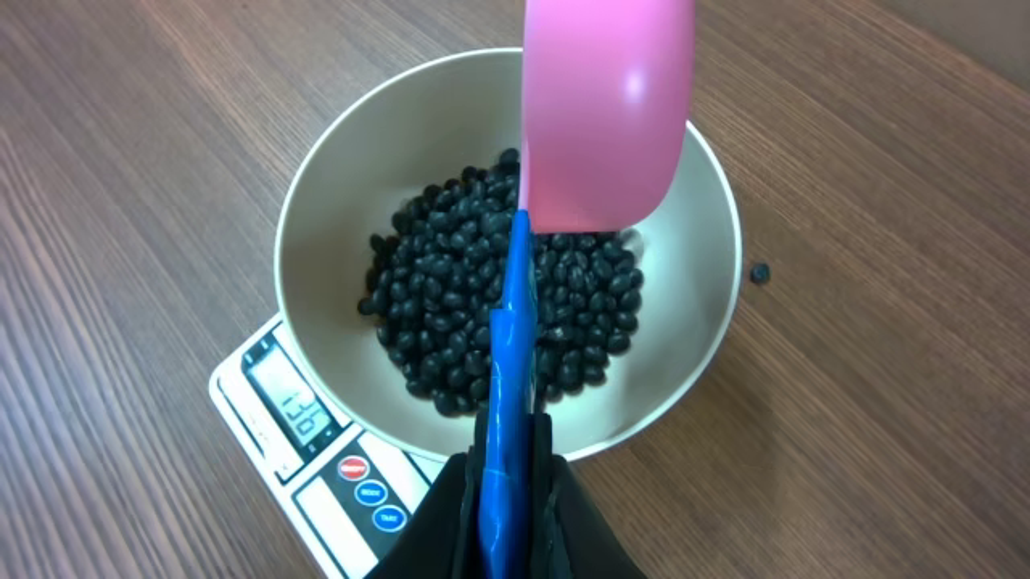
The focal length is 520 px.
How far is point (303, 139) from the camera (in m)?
0.337
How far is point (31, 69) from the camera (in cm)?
37.5
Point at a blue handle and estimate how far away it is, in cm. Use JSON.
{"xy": [512, 320], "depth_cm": 9.4}
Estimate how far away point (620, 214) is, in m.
0.131
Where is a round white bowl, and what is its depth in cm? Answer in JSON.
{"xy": [430, 126], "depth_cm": 23.8}
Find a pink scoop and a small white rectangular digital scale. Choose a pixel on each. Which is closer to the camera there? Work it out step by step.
Pink scoop: at (609, 47), depth ≈ 11.3 cm
Small white rectangular digital scale: at (348, 484), depth ≈ 24.1 cm
Depths: 11.3 < 24.1
Closer: pink scoop
